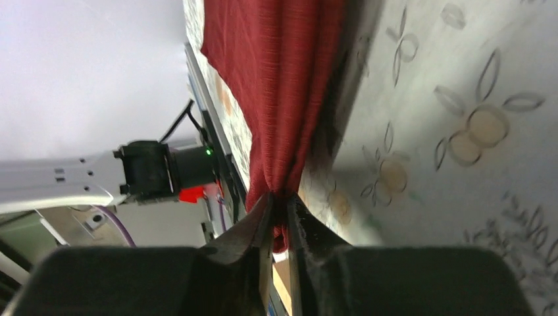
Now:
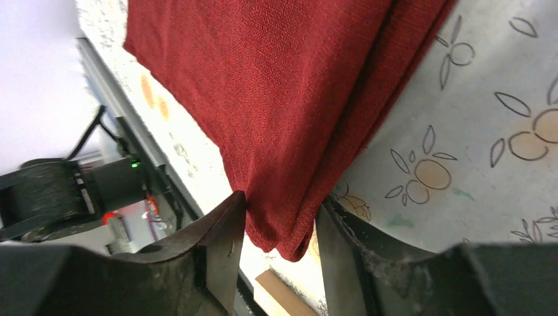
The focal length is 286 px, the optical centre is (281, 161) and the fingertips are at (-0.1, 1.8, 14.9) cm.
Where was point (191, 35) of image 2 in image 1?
[238, 35]
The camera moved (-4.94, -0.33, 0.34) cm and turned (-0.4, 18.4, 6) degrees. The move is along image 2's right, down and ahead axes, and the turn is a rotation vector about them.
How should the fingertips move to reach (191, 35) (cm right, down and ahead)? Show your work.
Match in image 1: (238, 35)
Lens distortion: small
Corrected for the turn = (238, 35) rotated by (0.4, -18.4, -6) degrees = (120, 29)
Disparity in x = 120 - 191 = -71 px
Pixels from centre = 120 - 281 = -161 px
Depth = (focal length * move right - pixels from centre * move ahead) / disparity = (286 * (-4.94) - (-161) * 0.34) / (-71) = (-1412.84 - (-54.74)) / (-71) = -1358.1 / (-71) = 19.1 cm
Right of the camera ~ -6.1 cm
Down from the camera ~ -8.6 cm
From the fingertips = (right, down, depth) - fingertips = (-6.1, -8.6, 19.1) - (-0.1, 1.8, 14.9) = (-6.0, -10.4, 4.2) cm
Is that point where the fingertips would close? no
